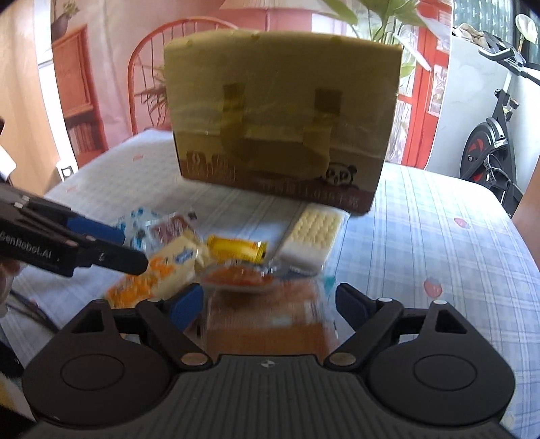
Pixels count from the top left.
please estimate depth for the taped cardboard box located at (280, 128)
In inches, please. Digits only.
10.7
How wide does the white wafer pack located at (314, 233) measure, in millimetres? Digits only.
47
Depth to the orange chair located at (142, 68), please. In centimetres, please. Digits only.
53.4
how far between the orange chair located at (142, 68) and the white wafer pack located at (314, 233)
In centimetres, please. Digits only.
64.8
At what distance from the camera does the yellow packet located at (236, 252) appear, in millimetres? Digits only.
246
